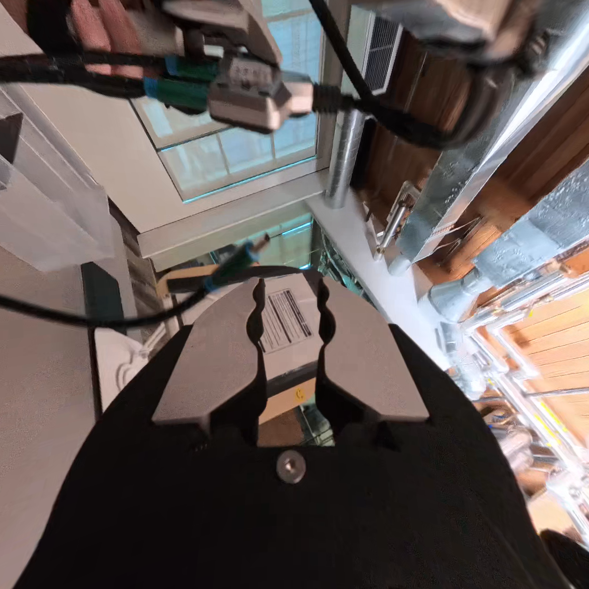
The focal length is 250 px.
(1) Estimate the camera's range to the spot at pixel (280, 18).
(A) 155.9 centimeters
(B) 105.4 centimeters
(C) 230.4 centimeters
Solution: (C) 230.4 centimeters
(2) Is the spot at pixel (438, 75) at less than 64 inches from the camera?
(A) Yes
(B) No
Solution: (B) No
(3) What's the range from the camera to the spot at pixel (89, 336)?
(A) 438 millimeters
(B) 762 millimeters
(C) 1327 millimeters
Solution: (A) 438 millimeters
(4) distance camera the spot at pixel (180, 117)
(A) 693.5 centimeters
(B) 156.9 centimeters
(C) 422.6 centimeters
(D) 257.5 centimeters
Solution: (D) 257.5 centimeters
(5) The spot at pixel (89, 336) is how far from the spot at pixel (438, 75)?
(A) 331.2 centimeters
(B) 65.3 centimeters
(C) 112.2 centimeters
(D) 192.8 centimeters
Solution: (A) 331.2 centimeters
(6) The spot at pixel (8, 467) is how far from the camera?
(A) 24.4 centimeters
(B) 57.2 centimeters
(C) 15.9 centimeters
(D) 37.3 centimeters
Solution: (A) 24.4 centimeters
